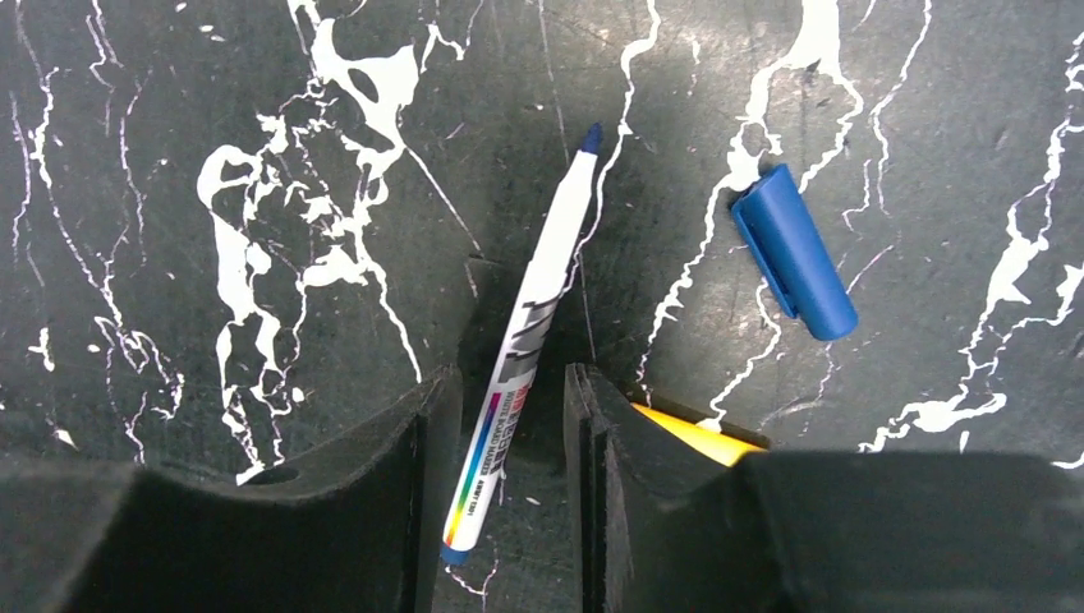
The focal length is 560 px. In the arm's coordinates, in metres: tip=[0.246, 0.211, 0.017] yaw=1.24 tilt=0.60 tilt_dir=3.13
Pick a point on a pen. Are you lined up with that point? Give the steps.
Pen: pixel (547, 268)
Going straight down, the gripper lands at: (511, 375)
Error right in the picture ≈ 0.010 m
Error up in the picture ≈ 0.030 m
Picture right, in the arm's axes = (cos(yaw), sin(yaw)) = (cos(1.24), sin(1.24)) = (0.325, 0.946)
Picture up, in the arm's axes = (-sin(yaw), cos(yaw)) = (-0.946, 0.325)
Move = error right * picture right + error up * picture up = 0.010 * (0.325, 0.946) + 0.030 * (-0.946, 0.325) = (-0.025, 0.019) m
Target = tip + move = (0.246, 0.211) + (-0.025, 0.019) = (0.221, 0.230) m
Length of the move = sqrt((-0.025)^2 + 0.019^2) = 0.031 m
Lined up (within 0.02 m)? 0.031 >= 0.02, so no
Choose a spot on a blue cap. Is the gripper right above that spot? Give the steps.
Blue cap: pixel (770, 211)
Going straight down, the gripper lands at: (511, 375)
Error right in the picture ≈ 0.060 m
Error up in the picture ≈ 0.046 m
Picture right, in the arm's axes = (cos(yaw), sin(yaw)) = (cos(1.24), sin(1.24)) = (0.325, 0.946)
Picture up, in the arm's axes = (-sin(yaw), cos(yaw)) = (-0.946, 0.325)
Move = error right * picture right + error up * picture up = 0.060 * (0.325, 0.946) + 0.046 * (-0.946, 0.325) = (-0.024, 0.072) m
Target = tip + move = (0.246, 0.211) + (-0.024, 0.072) = (0.222, 0.283) m
Length of the move = sqrt((-0.024)^2 + 0.072^2) = 0.076 m
Lined up (within 0.02 m)? 0.076 >= 0.02, so no
